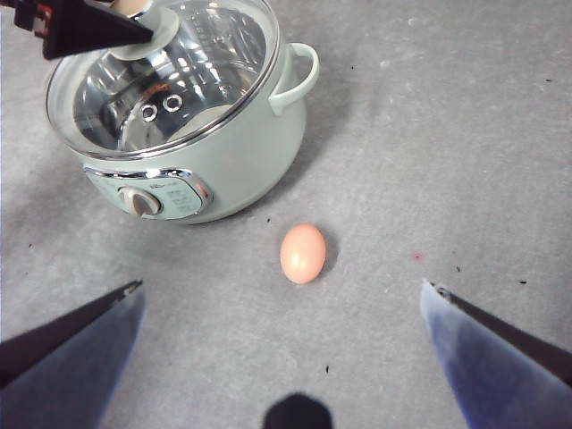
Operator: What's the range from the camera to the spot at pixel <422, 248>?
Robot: 38.6 cm
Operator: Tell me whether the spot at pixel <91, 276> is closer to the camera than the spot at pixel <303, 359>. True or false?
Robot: false
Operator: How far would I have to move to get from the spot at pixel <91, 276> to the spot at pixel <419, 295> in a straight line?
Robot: 35.0 cm
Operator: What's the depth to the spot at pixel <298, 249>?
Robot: 37.3 cm
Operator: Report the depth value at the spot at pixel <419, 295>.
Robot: 36.5 cm
